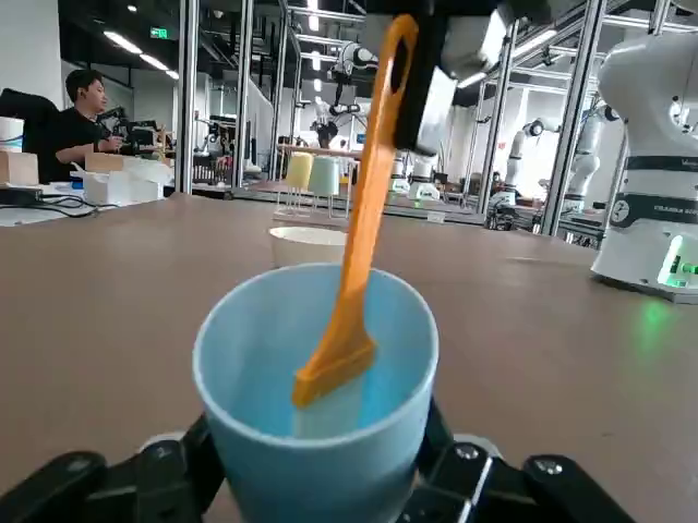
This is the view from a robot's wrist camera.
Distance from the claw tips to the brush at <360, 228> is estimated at 2.8 inches.
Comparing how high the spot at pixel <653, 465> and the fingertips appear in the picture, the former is lower.
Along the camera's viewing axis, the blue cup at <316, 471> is 3.6 inches out.
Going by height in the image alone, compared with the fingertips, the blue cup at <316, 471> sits lower.
